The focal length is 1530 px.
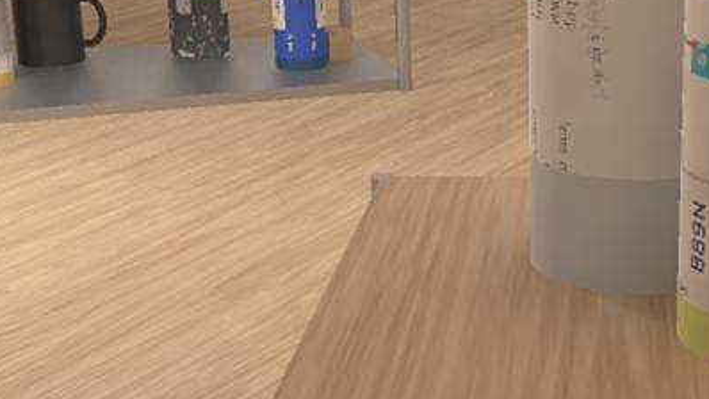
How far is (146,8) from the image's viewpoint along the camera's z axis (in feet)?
8.017

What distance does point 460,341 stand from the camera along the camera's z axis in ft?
1.549

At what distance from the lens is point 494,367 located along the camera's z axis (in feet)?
1.479

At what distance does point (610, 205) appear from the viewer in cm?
49.7

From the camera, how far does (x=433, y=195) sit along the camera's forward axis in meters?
0.622
